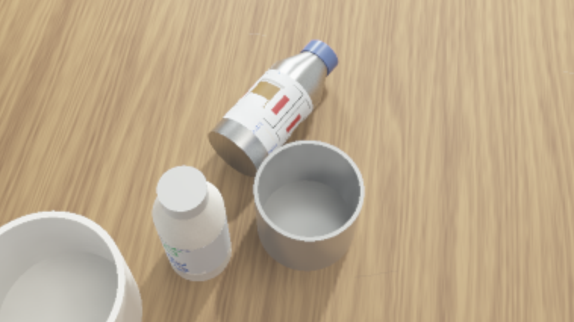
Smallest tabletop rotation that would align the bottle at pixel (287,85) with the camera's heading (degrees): 36 deg
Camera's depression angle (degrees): 63 deg
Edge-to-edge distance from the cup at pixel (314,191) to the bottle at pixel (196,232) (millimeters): 21 mm
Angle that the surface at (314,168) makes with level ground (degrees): 89 deg
